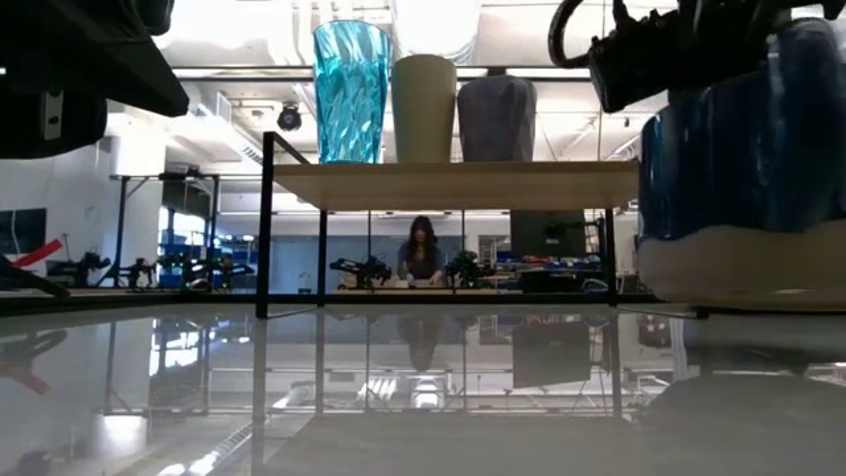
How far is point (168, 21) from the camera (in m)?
0.28
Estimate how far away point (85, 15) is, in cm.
19.3
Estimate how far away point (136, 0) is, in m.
0.27
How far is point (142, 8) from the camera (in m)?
0.27
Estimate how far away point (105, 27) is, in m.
0.20
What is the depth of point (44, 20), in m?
0.19
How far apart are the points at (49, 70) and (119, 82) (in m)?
0.03
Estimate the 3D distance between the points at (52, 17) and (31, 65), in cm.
3.0
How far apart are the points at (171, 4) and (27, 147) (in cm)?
12.2
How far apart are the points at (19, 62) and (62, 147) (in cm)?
8.0
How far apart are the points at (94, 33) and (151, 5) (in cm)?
9.9
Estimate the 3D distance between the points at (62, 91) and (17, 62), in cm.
6.8
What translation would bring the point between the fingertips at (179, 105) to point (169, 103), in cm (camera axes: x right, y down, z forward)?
-0.1, 0.1, -0.6
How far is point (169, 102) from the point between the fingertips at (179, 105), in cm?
0.6
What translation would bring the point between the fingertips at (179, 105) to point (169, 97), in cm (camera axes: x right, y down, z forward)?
0.0, -0.2, -0.7
